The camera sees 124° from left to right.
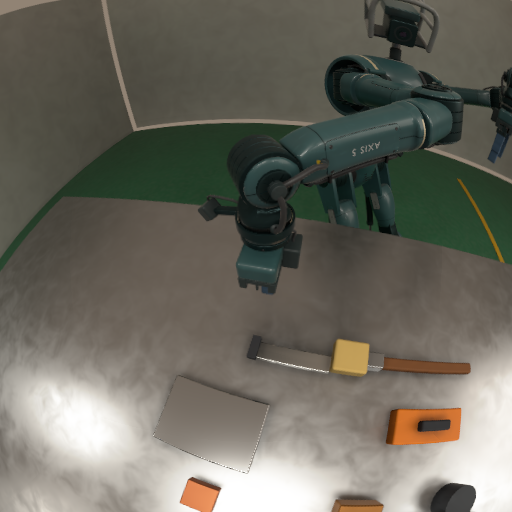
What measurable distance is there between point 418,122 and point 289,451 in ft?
1.54

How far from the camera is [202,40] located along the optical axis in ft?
8.60

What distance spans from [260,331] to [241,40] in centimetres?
404.7

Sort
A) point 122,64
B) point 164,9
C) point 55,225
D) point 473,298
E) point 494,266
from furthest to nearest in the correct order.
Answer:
point 122,64 → point 164,9 → point 55,225 → point 494,266 → point 473,298

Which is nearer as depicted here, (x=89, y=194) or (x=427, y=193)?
(x=427, y=193)

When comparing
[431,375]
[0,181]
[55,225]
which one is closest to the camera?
[431,375]

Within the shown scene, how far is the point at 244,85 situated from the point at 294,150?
4.00 m

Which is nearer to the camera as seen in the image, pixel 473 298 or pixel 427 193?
pixel 473 298

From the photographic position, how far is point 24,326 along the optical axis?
40.9 centimetres

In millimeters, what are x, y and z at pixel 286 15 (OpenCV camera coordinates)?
(433, -3416, 2092)

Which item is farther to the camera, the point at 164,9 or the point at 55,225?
the point at 164,9

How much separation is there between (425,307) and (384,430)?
26.2 centimetres

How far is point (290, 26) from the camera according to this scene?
7.295 ft

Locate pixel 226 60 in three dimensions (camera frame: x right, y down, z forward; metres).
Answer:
(-0.472, -3.131, 2.862)

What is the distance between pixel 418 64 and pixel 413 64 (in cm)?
8.2

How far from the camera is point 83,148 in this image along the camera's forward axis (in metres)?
3.03

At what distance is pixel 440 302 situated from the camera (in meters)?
0.40

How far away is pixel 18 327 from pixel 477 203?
3803 mm

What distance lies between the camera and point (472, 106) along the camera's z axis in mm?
2042

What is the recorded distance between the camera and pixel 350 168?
9.38 inches

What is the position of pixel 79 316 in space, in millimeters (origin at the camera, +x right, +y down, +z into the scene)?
(-414, 142, 435)

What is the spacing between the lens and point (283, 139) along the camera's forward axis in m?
0.22

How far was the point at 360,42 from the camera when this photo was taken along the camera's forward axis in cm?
212.4
